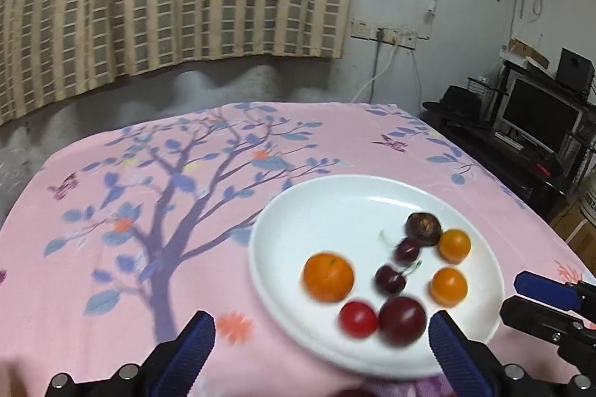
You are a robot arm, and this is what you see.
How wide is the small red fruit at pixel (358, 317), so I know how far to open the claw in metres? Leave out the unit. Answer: 0.031
